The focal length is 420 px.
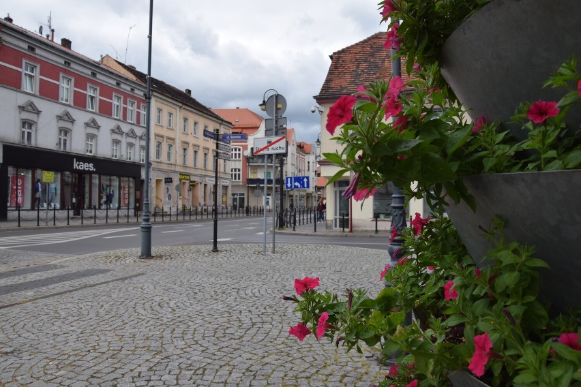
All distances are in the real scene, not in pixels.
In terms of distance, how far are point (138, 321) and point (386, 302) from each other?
153 inches

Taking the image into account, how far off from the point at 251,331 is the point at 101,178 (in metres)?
31.6

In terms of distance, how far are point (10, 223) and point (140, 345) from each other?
23.4 meters

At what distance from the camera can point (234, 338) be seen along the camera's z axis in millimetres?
4098

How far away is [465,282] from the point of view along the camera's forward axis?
3.98 ft

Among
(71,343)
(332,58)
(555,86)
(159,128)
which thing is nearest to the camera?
(555,86)

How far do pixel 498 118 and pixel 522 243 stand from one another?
37 centimetres

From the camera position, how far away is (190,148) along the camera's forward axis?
46000mm

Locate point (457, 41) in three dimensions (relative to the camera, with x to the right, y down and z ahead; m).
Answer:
(0.48, -0.44, 1.21)

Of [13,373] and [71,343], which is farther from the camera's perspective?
[71,343]

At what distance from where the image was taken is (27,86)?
26.3 metres

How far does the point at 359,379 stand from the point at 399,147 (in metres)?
2.77

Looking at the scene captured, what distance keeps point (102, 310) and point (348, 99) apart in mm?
5106

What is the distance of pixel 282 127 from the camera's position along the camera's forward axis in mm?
11844

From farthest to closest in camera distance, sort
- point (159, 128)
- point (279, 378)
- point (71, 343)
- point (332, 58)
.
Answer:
point (159, 128) → point (332, 58) → point (71, 343) → point (279, 378)

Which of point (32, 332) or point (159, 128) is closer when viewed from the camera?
point (32, 332)

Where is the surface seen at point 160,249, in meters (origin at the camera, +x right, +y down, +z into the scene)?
(-3.80, 1.62, 12.29)

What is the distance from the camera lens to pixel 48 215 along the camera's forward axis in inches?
1061

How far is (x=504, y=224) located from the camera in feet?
3.47

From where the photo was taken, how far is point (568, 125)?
3.30 ft

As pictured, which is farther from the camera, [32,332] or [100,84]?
[100,84]

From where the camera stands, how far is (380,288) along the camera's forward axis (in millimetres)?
6410

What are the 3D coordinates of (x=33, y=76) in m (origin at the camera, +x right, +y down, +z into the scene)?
(-16.35, -7.43, 26.70)
